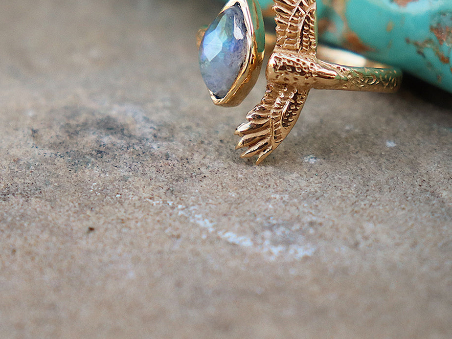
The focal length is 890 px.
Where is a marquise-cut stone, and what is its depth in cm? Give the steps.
Position in the image: (224, 51)
Edges: (216, 97), (235, 4)
Size in the image = √((235 − 216)² + (97 − 4)²) = 95 px
True size ≈ 1.0 cm
Distance from the camera = focal length × true size ÷ size in the image = 890 × 1.0 ÷ 95 = 9.4 cm
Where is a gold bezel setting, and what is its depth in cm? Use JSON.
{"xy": [251, 52], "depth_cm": 9.2}
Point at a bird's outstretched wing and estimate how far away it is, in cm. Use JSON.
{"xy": [293, 11], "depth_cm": 9.3}
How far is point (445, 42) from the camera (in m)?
0.097
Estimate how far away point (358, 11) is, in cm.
10.4
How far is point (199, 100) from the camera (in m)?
0.106
